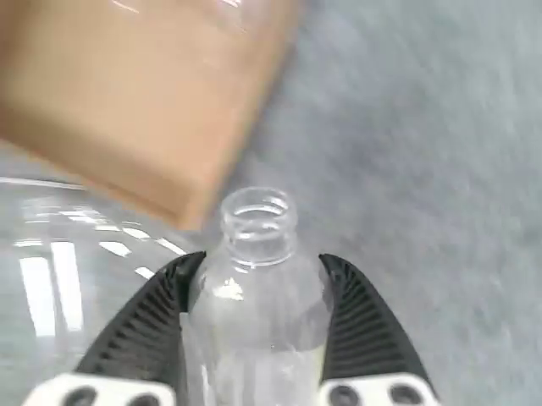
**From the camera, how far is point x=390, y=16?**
30.7 cm.

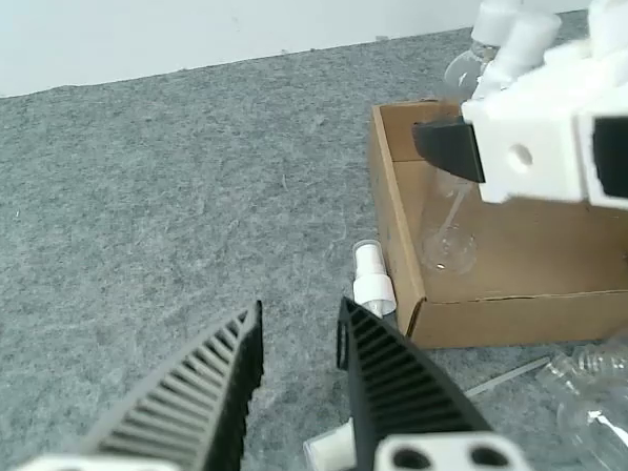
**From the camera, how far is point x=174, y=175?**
36.1 cm.

